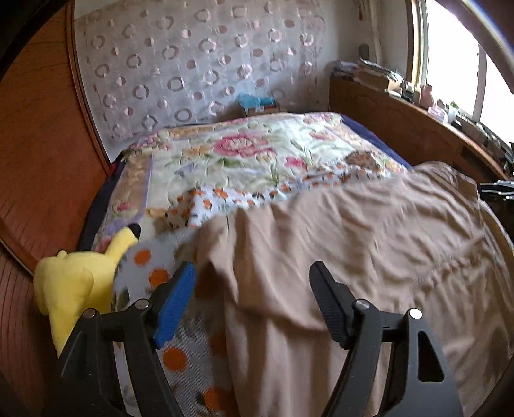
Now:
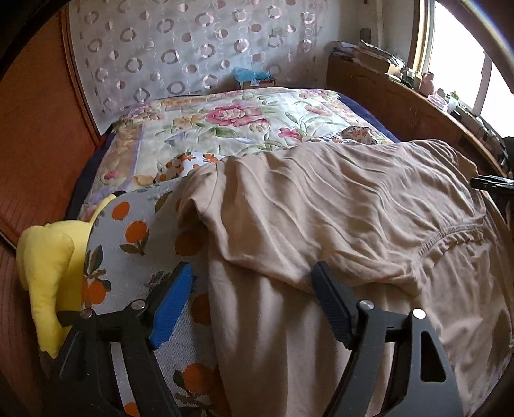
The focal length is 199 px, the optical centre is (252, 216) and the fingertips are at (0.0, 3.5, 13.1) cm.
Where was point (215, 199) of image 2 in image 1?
[227, 255]
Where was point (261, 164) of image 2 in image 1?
[267, 218]
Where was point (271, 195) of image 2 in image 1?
[276, 246]
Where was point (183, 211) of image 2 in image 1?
[202, 266]
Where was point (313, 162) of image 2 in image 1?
[314, 210]
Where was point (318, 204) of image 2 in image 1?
[318, 252]
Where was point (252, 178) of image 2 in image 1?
[259, 234]
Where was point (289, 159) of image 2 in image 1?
[292, 210]
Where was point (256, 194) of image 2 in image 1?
[262, 248]
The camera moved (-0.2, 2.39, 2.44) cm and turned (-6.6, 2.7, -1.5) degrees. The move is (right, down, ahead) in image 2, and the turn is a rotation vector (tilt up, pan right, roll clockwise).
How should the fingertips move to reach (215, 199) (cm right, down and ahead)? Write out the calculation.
Same point in image 1: (227, 255)
Lens distortion: small
With the camera's turn undone = (227, 255) rotated by (6.6, -2.7, 1.5) degrees = (217, 231)
Parallax in y = 231 − 199 = 32 px
Pixels from centre = 231 − 216 = 15 px
Depth = (focal length × move down − pixels from centre × move ahead) / parallax = (199 × 2.39 − 15 × 2.44) / 32 = (475.61 − 36.6) / 32 = 439.01 / 32 = 13.7 cm
Right of the camera = (x − centre x) × depth / focal length = (215 − 252) × 13.7 / 199 = -2.5 cm
Down from the camera = (y − centre y) × depth / focal length = (199 − 216) × 13.7 / 199 = -1.2 cm
From the fingertips = (right, down, depth) − fingertips = (-2.5, -1.2, 13.7) − (0.0, 3.5, 13.1) = (-2.5, -4.7, 0.6) cm
Is that point where the fingertips would close? no
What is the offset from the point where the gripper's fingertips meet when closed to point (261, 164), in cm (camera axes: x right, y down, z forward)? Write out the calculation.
Same point in image 1: (267, 218)
Lens distortion: small
With the camera's turn undone = (267, 218) rotated by (6.6, -2.7, 1.5) degrees = (258, 195)
Parallax in y = 195 − 164 = 31 px
Pixels from centre = 195 − 216 = -21 px
Depth = (focal length × move down − pixels from centre × move ahead) / parallax = (199 × 2.39 − (-21) × 2.44) / 31 = (475.61 − (-51.24)) / 31 = 526.85 / 31 = 17.0 cm
Right of the camera = (x − centre x) × depth / focal length = (261 − 252) × 17.0 / 199 = 0.8 cm
Down from the camera = (y − centre y) × depth / focal length = (164 − 216) × 17.0 / 199 = -4.4 cm
From the fingertips = (right, down, depth) − fingertips = (0.8, -4.4, 17.0) − (0.0, 3.5, 13.1) = (0.8, -7.9, 3.9) cm
Is that point where the fingertips would close? no
